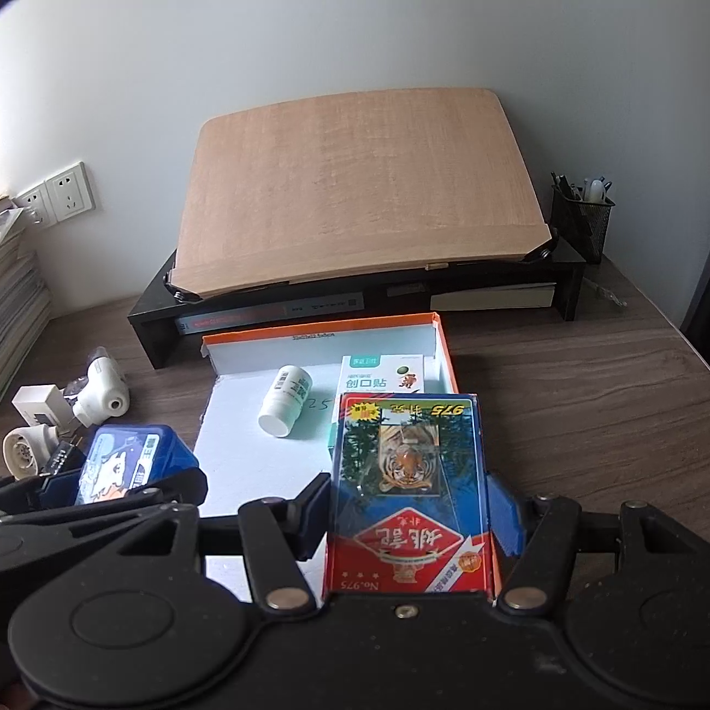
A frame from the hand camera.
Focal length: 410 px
The straight-line distance between the orange-rimmed tray located at (443, 350) and the worktop located at (596, 410) is 5.8 inches.
The shiny cellophane-wrapped card pack located at (410, 492) lies at a distance from the bottle located at (287, 402) of about 8.2 inches.
Of the shiny cellophane-wrapped card pack located at (410, 492) and the wooden table located at (596, 383), the more remote from the camera is the wooden table.
